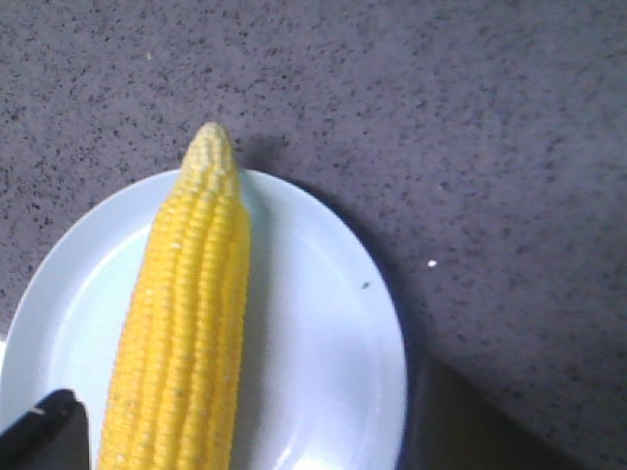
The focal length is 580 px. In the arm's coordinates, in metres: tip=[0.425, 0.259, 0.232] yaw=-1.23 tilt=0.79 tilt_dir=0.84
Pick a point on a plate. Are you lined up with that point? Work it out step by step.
Plate: at (329, 354)
Going straight down, the gripper lands at: (385, 438)
Offset right in the picture ≈ -0.021 m
Offset up in the picture ≈ 0.032 m
Picture right, in the arm's axes = (cos(yaw), sin(yaw)) = (cos(-1.23), sin(-1.23)) = (0.334, -0.942)
Picture up, in the arm's axes = (-sin(yaw), cos(yaw)) = (0.942, 0.334)
Move = offset right · picture right + offset up · picture up = -0.021 · (0.334, -0.942) + 0.032 · (0.942, 0.334) = (0.023, 0.030) m
Target = tip + move = (0.425, 0.259) + (0.023, 0.030) = (0.448, 0.289) m
Length of the move = √(0.023² + 0.030²) = 0.038 m
Lined up (within 0.02 m)? 0.038 ≥ 0.02, so no
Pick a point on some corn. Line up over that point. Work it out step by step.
Corn: at (182, 389)
Going straight down, the gripper lands at: (385, 438)
Offset right in the picture ≈ -0.061 m
Offset up in the picture ≈ 0.017 m
Picture right, in the arm's axes = (cos(yaw), sin(yaw)) = (cos(-1.23), sin(-1.23)) = (0.334, -0.942)
Picture up, in the arm's axes = (-sin(yaw), cos(yaw)) = (0.942, 0.334)
Move = offset right · picture right + offset up · picture up = -0.061 · (0.334, -0.942) + 0.017 · (0.942, 0.334) = (-0.004, 0.063) m
Target = tip + move = (0.425, 0.259) + (-0.004, 0.063) = (0.421, 0.322) m
Length of the move = √((-0.004)² + 0.063²) = 0.063 m
Lined up to begin with (within 0.02 m)? 0.063 ≥ 0.02, so no
